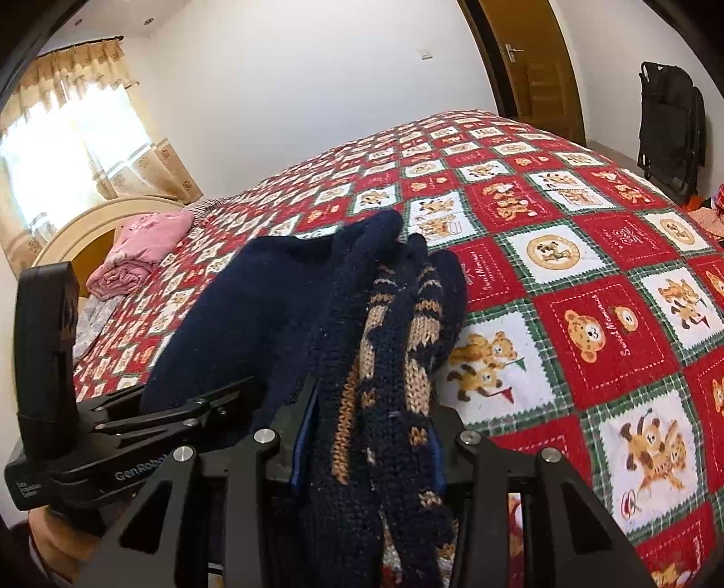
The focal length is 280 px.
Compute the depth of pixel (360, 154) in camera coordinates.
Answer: From the viewpoint of this photo, pixel (360, 154) is 33.3 inches away.
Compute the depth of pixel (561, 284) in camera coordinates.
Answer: From the viewpoint of this photo, pixel (561, 284) is 7.1 inches away.
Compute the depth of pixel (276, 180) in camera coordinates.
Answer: From the viewpoint of this photo, pixel (276, 180) is 45.4 inches away.
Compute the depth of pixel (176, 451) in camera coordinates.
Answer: From the viewpoint of this photo, pixel (176, 451) is 2.3 inches away.
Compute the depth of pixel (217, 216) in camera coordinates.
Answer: From the viewpoint of this photo, pixel (217, 216) is 43.8 inches away.
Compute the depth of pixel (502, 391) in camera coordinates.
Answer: From the viewpoint of this photo, pixel (502, 391) is 5.7 inches away.
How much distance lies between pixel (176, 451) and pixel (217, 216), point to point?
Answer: As the crow flies, pixel (176, 451) to pixel (217, 216) is 50.4 inches.
